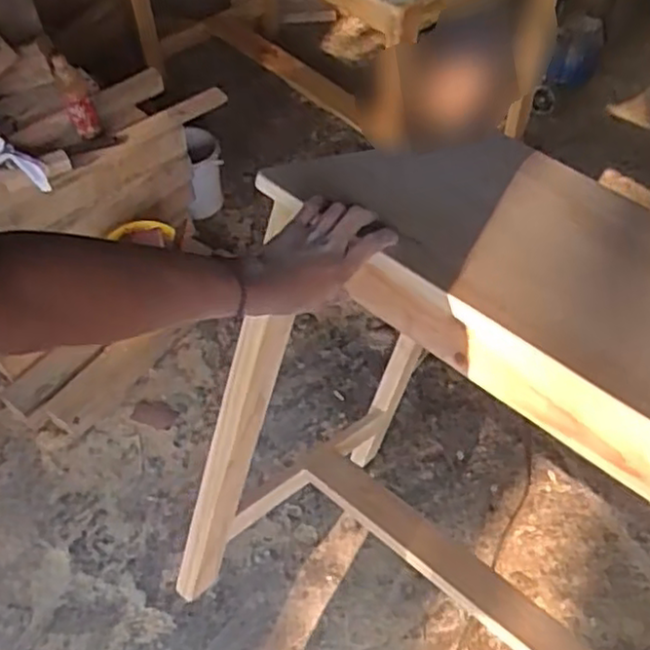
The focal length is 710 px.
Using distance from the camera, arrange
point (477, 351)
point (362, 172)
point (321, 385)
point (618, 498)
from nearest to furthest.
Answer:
1. point (477, 351)
2. point (362, 172)
3. point (618, 498)
4. point (321, 385)

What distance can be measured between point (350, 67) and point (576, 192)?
1.846m

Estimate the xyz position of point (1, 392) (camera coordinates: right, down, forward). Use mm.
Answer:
(-738, 155, 1655)

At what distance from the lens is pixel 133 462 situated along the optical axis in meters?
1.593

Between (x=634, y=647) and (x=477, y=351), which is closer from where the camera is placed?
(x=477, y=351)

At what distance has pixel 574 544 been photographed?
56.69 inches

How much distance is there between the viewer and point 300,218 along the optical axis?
2.320 ft

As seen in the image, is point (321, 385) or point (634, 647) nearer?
point (634, 647)

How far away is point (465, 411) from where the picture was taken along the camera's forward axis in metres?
1.623

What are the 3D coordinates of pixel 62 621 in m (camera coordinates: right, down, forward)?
(-0.508, 0.578, 1.394)

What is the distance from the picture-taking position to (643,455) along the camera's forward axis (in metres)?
0.606

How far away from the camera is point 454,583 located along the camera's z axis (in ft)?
3.711

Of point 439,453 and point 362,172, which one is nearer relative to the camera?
point 362,172

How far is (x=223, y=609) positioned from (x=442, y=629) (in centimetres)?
43.0

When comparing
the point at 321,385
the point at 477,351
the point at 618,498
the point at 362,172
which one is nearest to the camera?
the point at 477,351

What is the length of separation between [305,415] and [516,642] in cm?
72.8

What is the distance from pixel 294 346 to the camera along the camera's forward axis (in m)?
1.781

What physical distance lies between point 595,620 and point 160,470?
3.138 feet

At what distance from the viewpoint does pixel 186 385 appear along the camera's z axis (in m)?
1.696

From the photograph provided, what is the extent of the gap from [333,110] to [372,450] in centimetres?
122.1

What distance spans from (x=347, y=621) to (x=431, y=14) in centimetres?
120.4

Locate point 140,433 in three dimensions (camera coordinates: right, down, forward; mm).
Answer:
(-419, 248, 1637)

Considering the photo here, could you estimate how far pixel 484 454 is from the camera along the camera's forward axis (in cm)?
157.5
